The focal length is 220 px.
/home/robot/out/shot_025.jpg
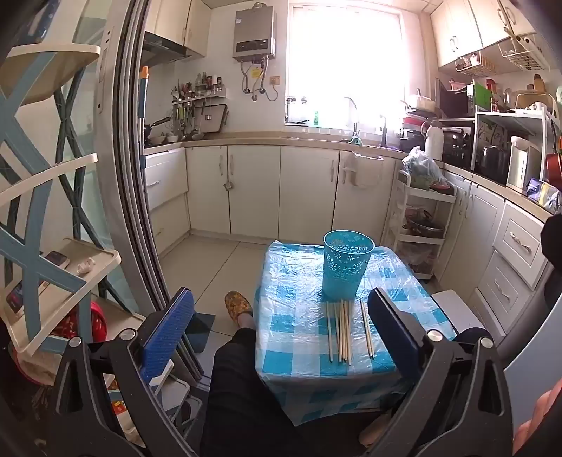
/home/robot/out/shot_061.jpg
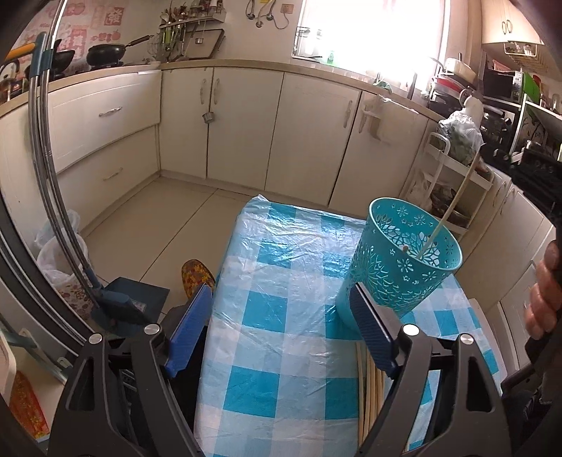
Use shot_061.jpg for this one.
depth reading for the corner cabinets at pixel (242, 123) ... 39.8 in
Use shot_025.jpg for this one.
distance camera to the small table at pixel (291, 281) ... 24.6 in
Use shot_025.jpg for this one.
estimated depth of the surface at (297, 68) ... 59.7 in
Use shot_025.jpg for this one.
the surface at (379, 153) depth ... 46.3 in
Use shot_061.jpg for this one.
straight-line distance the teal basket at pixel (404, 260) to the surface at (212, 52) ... 66.7 in
